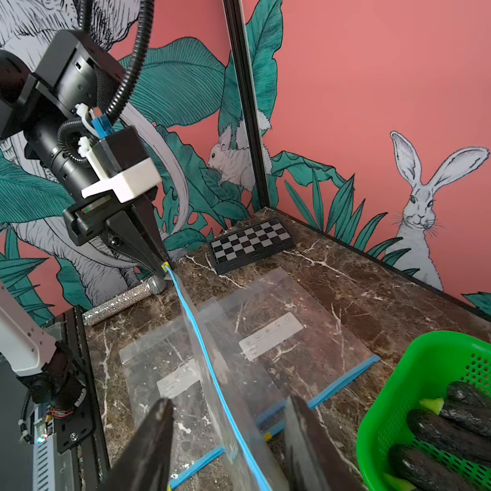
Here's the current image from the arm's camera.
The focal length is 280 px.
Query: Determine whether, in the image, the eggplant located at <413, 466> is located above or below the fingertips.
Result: Below
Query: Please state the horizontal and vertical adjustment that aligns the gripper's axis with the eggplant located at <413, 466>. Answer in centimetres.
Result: Right by 24 cm, then down by 31 cm
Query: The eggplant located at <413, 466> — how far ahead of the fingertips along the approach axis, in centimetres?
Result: Approximately 14 cm
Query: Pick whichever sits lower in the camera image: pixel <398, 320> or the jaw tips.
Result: The jaw tips
